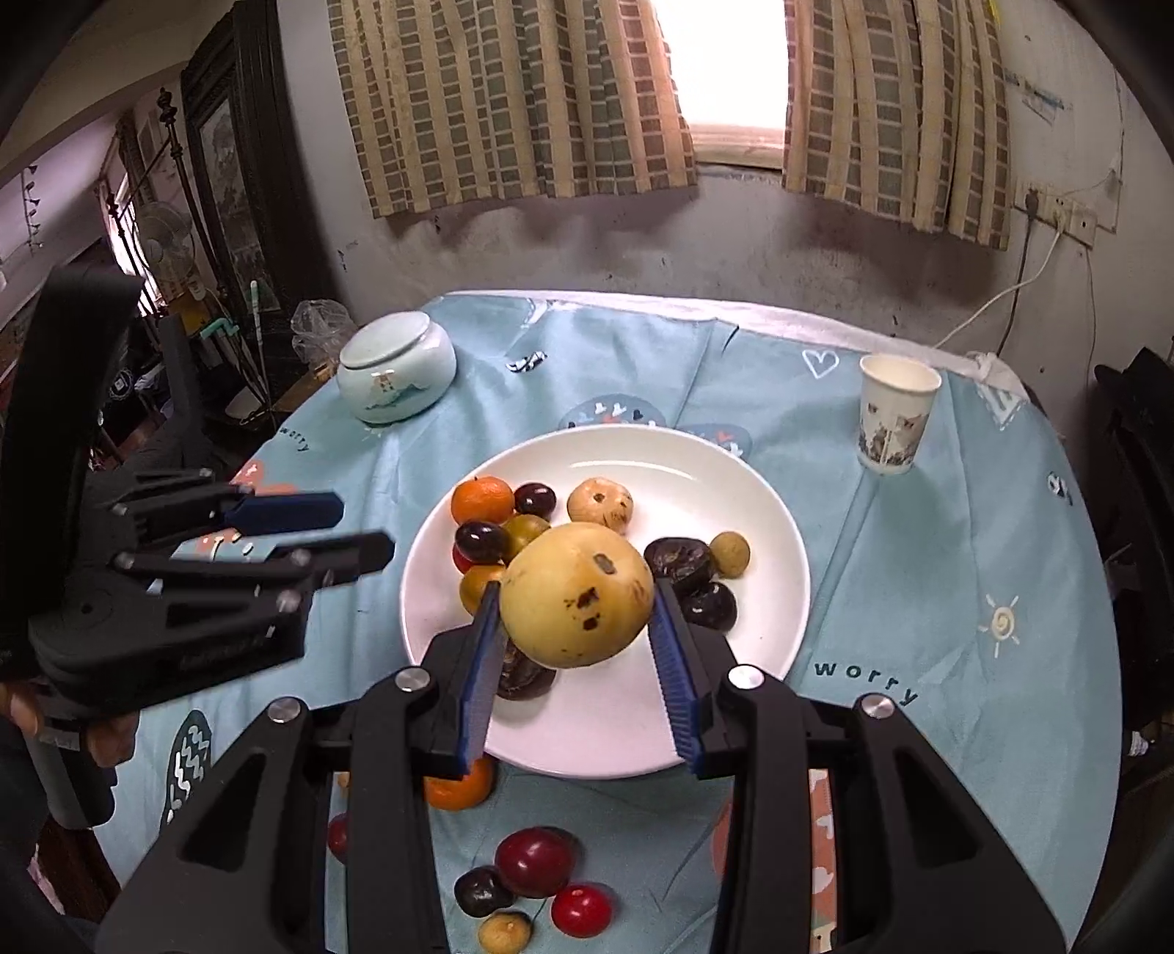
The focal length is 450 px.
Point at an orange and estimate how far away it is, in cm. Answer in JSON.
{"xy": [483, 498], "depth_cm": 29.8}
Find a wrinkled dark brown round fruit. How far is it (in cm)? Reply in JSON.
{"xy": [682, 561], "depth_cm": 25.6}
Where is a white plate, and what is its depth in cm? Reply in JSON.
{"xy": [601, 723], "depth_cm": 22.2}
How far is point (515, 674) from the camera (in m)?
0.228
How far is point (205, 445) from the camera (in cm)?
147.3
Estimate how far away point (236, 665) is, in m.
0.079
